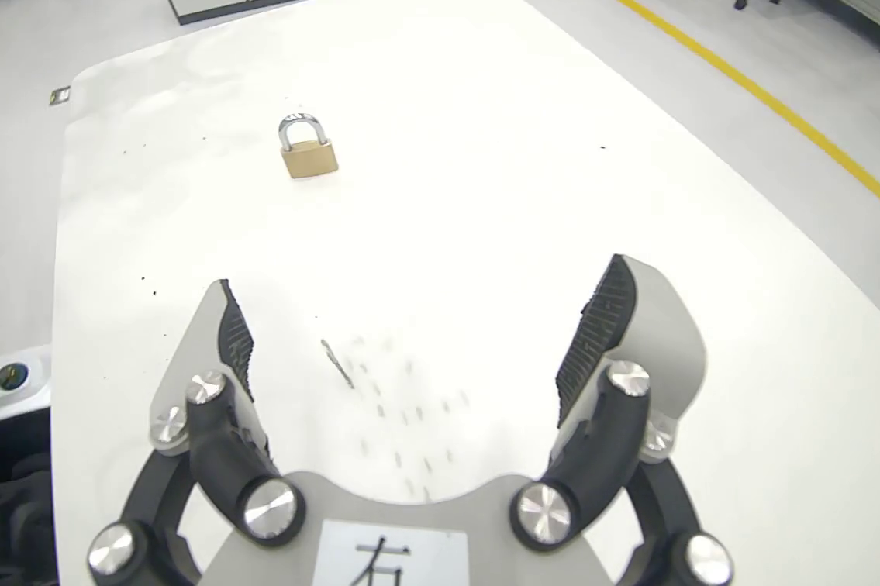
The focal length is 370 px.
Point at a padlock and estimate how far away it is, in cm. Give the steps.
Position in the image: (306, 159)
Endpoints: (281, 152), (328, 138)
Apparent size = sqrt((328 - 281)^2 + (152 - 138)^2) = 49 px
Real size ≈ 4.3 cm
Distance from the camera = focal length * real size / apparent size = 370 * 4.3 / 49 = 32.5 cm
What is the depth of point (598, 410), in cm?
7.4
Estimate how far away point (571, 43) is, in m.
0.445
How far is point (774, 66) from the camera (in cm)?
162.5
